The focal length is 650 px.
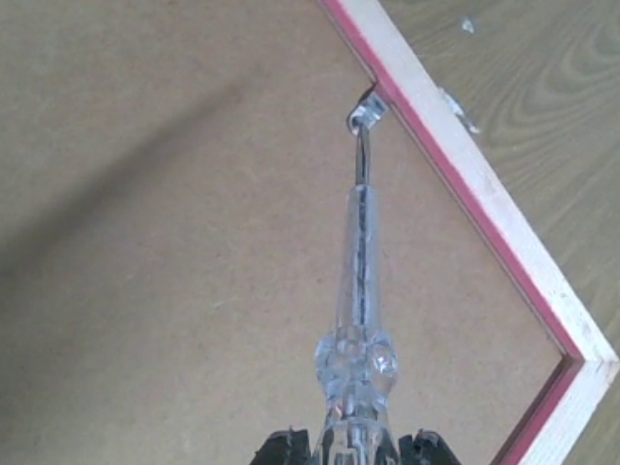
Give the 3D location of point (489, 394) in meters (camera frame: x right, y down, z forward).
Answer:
(0.062, 0.056, 0.222)

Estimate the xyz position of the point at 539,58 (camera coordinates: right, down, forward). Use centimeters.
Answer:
(9.6, -7.3, 26.8)

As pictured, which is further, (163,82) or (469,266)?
(469,266)

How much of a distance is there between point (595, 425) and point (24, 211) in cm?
21.2

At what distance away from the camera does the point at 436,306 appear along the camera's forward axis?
8.59 inches

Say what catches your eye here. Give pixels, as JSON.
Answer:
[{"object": "clear-handled screwdriver", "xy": [359, 283]}]

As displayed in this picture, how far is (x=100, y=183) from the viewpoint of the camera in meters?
0.175

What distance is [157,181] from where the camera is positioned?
18.2 cm

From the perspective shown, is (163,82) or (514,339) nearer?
(163,82)

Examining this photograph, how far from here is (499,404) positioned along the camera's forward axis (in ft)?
0.731

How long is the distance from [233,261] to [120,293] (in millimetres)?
32

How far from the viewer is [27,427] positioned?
0.157 m

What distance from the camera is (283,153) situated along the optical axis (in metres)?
0.202

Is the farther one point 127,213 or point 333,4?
point 333,4

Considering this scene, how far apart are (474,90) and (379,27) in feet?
0.150

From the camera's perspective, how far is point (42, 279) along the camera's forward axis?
0.164m

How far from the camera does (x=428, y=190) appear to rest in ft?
0.741

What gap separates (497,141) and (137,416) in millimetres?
162
